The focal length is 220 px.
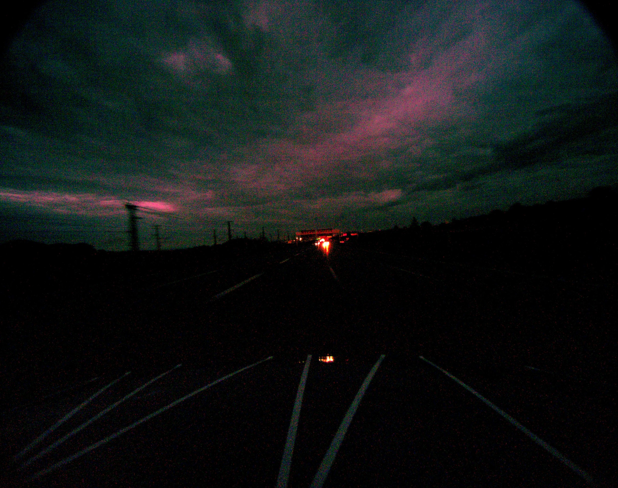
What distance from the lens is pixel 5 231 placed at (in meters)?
27.5

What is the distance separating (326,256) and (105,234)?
42.8 meters

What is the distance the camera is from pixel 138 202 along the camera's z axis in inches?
1610

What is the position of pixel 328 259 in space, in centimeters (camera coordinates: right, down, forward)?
(188, 129, 2179)

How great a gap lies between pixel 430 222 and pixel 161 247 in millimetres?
94150

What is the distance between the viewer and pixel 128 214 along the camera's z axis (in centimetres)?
3992

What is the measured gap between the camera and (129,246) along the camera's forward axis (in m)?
39.7

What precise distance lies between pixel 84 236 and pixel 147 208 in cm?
1034

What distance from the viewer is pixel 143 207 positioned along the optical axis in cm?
4130

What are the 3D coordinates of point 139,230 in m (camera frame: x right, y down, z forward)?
(-32.38, -3.13, 41.23)

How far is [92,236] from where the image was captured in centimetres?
3810

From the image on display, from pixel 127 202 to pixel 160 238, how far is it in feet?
141

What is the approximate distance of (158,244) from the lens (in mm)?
77125

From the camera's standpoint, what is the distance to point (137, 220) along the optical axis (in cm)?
4064

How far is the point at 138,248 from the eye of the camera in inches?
1604

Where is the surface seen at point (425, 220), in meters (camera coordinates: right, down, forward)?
(38.94, -8.64, 73.25)
